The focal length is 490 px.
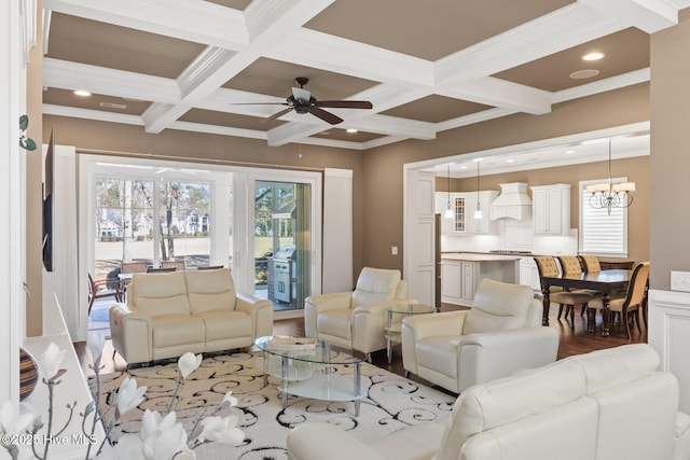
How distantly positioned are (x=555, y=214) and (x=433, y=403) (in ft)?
23.3

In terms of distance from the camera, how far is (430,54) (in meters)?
4.11

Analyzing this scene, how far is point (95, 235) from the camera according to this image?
23.1 feet

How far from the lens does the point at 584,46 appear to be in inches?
151

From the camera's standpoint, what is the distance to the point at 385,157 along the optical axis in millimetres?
7656

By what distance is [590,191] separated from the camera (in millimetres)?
7797

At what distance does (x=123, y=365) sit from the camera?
485 cm

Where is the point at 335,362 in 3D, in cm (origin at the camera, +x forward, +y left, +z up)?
(362, 7, -99)

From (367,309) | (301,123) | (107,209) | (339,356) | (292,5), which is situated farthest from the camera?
(107,209)

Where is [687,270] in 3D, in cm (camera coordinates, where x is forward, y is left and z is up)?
(290, -204, -24)

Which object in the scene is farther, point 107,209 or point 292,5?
point 107,209

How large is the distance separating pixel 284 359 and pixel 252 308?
5.54 feet

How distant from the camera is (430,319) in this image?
172 inches

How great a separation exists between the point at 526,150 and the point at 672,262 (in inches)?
108

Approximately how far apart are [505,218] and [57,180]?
28.0 ft

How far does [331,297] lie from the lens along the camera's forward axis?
18.7ft

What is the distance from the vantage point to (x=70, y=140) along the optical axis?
5781 millimetres

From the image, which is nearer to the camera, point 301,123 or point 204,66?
point 204,66

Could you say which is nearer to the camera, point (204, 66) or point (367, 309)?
point (204, 66)

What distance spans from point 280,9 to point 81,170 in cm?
405

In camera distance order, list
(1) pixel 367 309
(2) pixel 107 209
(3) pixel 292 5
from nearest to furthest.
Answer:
(3) pixel 292 5
(1) pixel 367 309
(2) pixel 107 209

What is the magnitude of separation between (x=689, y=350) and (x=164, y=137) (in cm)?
599

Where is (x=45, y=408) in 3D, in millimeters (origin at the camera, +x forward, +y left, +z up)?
(1496, 922, -551)
